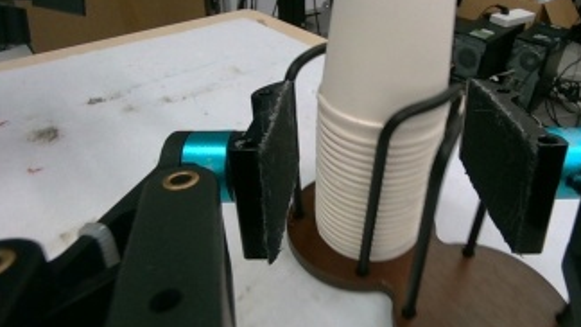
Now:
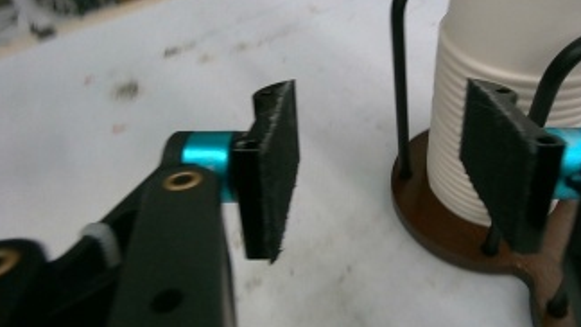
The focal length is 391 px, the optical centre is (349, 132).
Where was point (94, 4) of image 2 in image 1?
[1, 43]
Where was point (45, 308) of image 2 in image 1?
on the gripper
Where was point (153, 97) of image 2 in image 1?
[73, 142]
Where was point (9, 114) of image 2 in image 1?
out of view
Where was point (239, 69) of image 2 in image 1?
[162, 119]
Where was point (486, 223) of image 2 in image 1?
[362, 249]
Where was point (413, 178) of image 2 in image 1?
[305, 218]
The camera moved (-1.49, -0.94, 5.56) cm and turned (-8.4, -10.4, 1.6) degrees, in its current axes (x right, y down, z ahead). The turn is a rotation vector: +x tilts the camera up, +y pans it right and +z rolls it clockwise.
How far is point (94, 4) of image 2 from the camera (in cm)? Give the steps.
In image 1: (1, 43)
Lens distortion: small
With the camera's turn undone = (1, 43) rotated by (8.4, 10.4, -1.6) degrees = (98, 4)
Parallax in x = 98 − 94 = 4 px, too small to triangulate
Estimated depth ≈ 183.4 cm
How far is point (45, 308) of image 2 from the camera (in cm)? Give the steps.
In image 1: it moves with the camera, so can't triangulate
Estimated depth ≈ 5.3 cm
